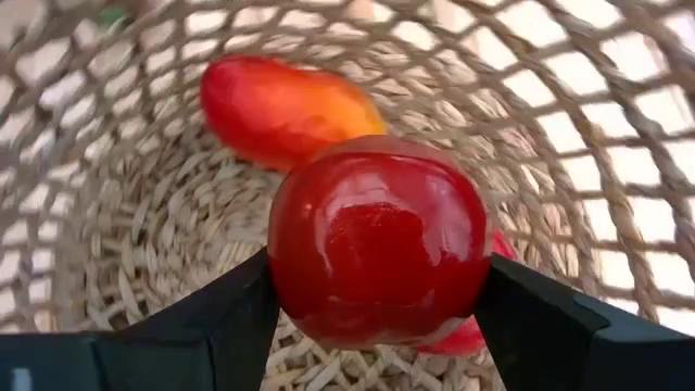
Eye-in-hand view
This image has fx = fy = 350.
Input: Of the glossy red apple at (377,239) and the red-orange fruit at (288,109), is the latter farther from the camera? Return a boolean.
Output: True
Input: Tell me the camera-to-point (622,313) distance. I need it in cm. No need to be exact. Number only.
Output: 6
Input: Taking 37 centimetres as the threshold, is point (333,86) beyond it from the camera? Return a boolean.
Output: False
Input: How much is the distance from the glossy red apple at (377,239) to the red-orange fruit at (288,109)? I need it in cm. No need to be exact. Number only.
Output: 13
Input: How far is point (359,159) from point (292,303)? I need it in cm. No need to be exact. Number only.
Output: 4
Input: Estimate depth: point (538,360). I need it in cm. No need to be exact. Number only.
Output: 7
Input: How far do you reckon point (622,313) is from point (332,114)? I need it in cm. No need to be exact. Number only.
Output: 16
